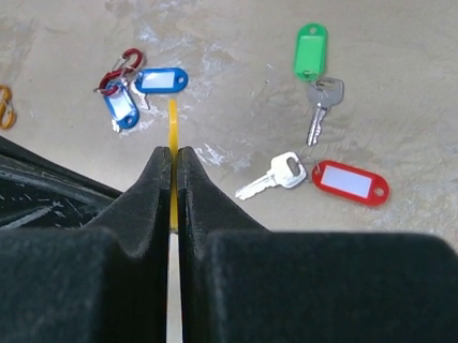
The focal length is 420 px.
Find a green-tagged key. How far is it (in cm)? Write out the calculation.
Location: (312, 39)
Opposite edges: (296, 51), (326, 53)
Size in pixels = sqrt((326 - 296)^2 + (53 - 51)^2) = 30 px
Physical size: about 2.2 cm
Depth = focal length * physical size / size in pixels = 420 * 2.2 / 30 = 30.8 cm
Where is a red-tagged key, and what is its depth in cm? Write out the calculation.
Location: (336, 178)
Opposite edges: (346, 197), (356, 169)
Size in pixels = sqrt((356 - 346)^2 + (197 - 169)^2) = 30 px
Physical size: about 2.0 cm
Depth = focal length * physical size / size in pixels = 420 * 2.0 / 30 = 28.0 cm
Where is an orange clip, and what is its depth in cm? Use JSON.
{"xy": [2, 105], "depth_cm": 42.9}
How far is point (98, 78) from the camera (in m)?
0.395
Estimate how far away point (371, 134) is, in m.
0.287
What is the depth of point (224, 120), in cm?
33.3
